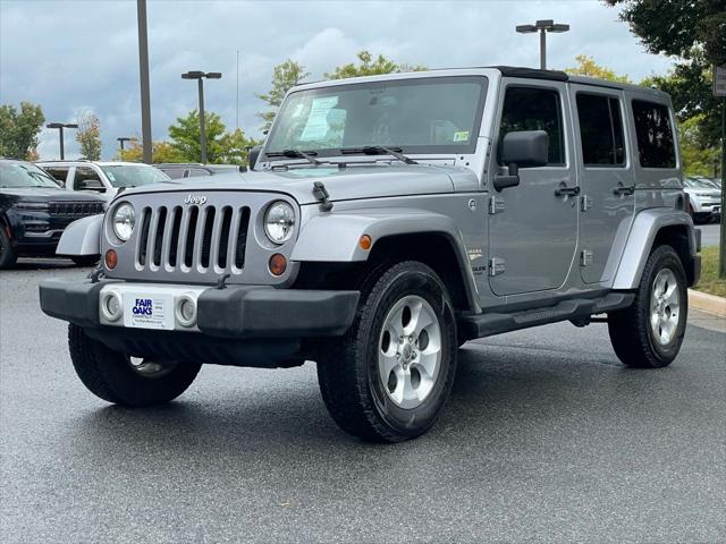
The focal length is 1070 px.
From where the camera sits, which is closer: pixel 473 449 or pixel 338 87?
pixel 473 449

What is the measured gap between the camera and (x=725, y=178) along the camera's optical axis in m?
13.1

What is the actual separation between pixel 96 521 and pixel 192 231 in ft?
5.37

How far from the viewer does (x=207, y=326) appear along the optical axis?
4.78 metres

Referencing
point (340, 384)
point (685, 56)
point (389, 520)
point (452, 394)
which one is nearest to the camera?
point (389, 520)

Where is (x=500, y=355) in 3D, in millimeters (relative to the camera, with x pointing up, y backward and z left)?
(-653, -8352, -1080)

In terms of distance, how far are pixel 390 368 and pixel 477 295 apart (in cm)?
81

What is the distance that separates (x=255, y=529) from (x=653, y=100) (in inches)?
209

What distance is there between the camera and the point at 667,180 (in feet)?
26.3

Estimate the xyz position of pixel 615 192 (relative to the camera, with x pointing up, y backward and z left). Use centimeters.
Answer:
(54, -722, -171)

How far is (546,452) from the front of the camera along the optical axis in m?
5.21

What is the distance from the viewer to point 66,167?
808 inches

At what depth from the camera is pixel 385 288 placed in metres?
5.12

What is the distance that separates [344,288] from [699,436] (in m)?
2.04

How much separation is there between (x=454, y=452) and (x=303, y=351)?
0.89 metres

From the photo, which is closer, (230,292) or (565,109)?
(230,292)

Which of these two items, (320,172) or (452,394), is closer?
(320,172)

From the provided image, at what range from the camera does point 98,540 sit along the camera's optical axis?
3.93 m

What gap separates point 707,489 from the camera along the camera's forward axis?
4.62 m

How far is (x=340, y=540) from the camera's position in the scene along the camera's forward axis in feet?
12.8

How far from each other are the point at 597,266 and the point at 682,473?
2402 millimetres

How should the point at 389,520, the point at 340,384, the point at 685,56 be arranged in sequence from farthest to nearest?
the point at 685,56 → the point at 340,384 → the point at 389,520

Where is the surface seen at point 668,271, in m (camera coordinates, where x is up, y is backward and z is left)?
(0.00, -7.78, -2.23)
